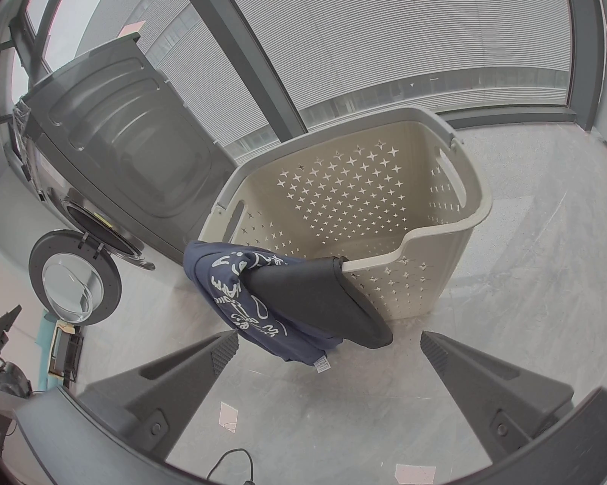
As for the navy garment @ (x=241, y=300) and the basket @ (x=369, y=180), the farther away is the basket.
